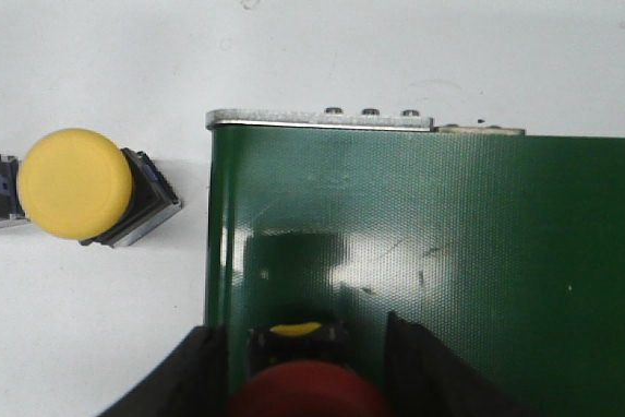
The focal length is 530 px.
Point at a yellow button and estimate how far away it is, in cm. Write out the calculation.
Position in the image: (74, 180)
Edge pixels: (29, 153), (121, 214)
Size in the image = sqrt((121 - 29)^2 + (214 - 153)^2) = 110 px
True size: about 3.7 cm
Depth = focal length * true size / size in the image = 530 * 3.7 / 110 = 17.8 cm
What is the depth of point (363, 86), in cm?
26.1
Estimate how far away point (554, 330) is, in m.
0.187
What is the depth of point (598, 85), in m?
0.261
